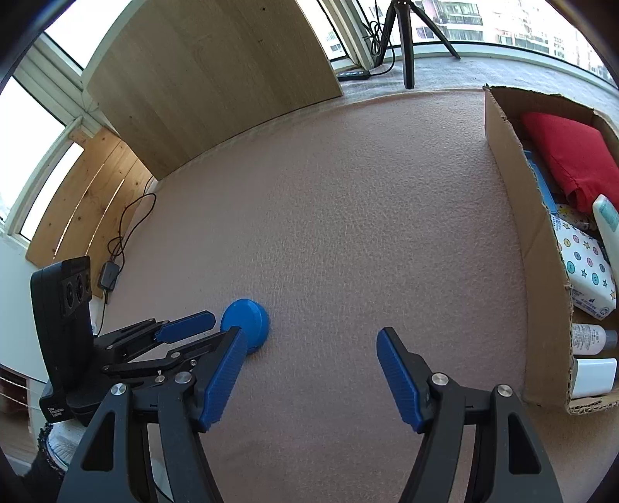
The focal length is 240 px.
Prompt: Depth of the surface at (189, 178) minus depth of the surface at (246, 421)? Reply in plain English.
Response: Looks like 10.1 inches.

Prompt: Depth of the surface at (221, 215) minus depth of the surface at (309, 316)? Reply in plain English.
Response: Looks like 4.5 inches.

Prompt: Depth of the surface at (176, 178) minus depth of the surface at (348, 398)? Reply in plain English.
Response: Looks like 12.8 inches.

Prompt: How much distance separates the camera from the surface at (491, 312)? Reply in plain English.
Response: 4.9 inches.

Prompt: Any idea how far the surface at (246, 421) is from the surface at (348, 398)? Reply in plain English.
Response: Around 3.7 inches.

Prompt: The surface at (221, 215) and the surface at (309, 316): distance? Reply in plain English.
Response: 7.8 inches

Prompt: I'm wondering how far the surface at (491, 312) is from the surface at (176, 178). Reply in plain English.
Response: They're about 23.9 inches apart.

